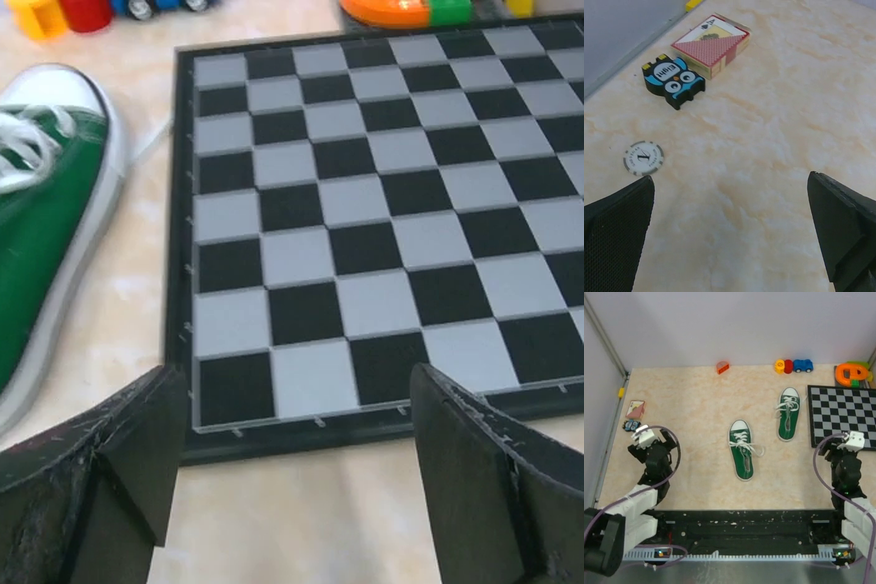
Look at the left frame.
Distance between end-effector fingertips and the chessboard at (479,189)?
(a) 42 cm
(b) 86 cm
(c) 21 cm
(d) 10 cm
c
